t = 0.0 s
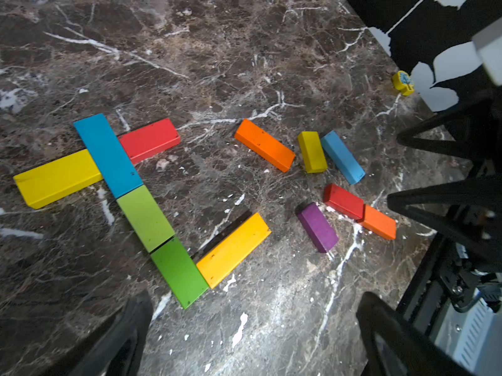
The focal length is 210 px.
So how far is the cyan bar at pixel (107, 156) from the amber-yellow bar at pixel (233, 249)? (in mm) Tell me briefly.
About 162 mm, straight-line.
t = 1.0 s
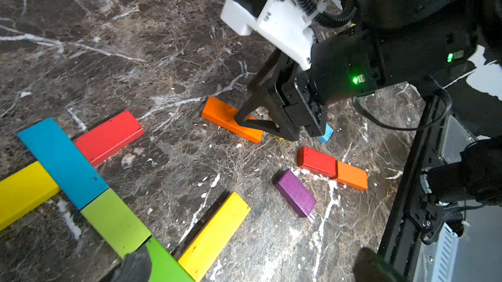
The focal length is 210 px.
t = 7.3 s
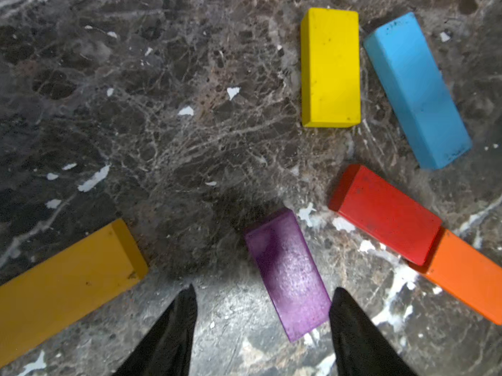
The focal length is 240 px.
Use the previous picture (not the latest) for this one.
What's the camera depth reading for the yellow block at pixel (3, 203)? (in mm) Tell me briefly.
Somewhere near 175 mm.
